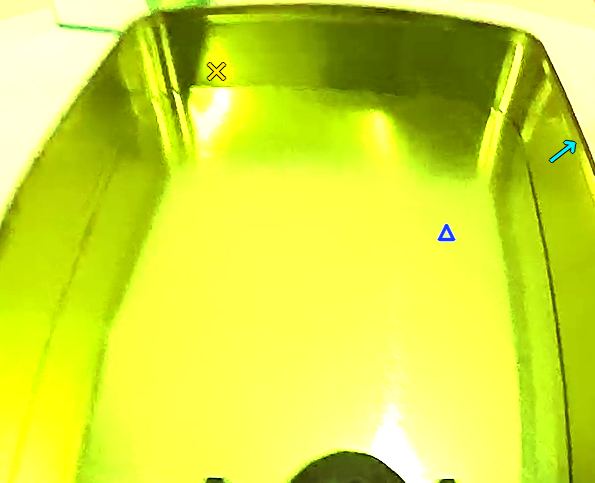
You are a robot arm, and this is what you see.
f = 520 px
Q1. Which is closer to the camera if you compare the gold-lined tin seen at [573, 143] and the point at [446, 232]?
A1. The gold-lined tin seen at [573, 143]

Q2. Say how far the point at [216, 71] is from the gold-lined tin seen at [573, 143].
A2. 16.1cm

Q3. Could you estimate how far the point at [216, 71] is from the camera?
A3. 24.2cm

